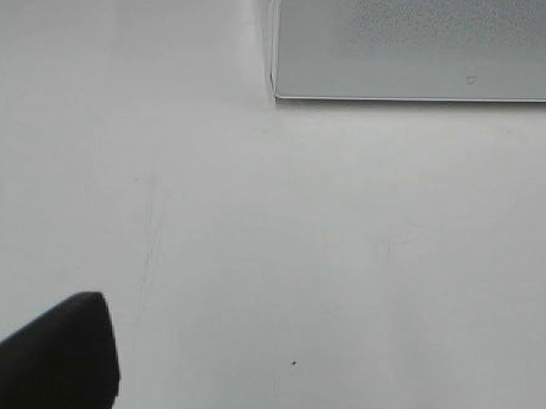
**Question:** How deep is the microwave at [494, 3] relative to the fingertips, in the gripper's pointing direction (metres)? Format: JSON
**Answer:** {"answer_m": 0.379}

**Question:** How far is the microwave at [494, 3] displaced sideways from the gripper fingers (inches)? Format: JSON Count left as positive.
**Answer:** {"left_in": -4.4}

